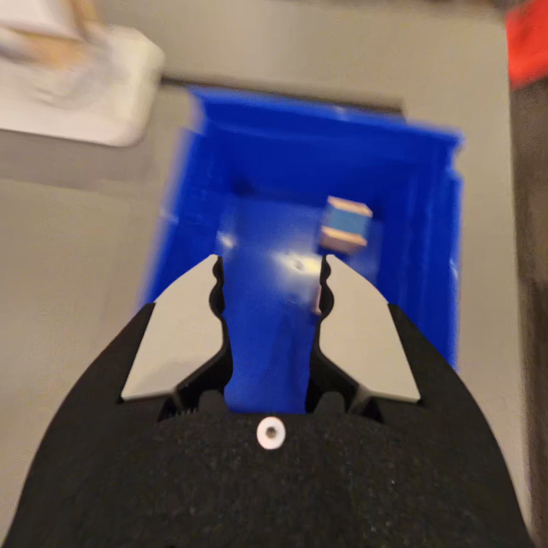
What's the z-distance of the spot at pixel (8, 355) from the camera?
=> 0.249 metres
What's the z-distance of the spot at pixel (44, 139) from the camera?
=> 0.295 metres
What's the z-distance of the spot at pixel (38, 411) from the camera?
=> 0.238 metres
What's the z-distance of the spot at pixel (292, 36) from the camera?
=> 0.319 metres
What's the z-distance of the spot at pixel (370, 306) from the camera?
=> 0.090 metres
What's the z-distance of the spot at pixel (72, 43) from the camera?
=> 0.165 metres
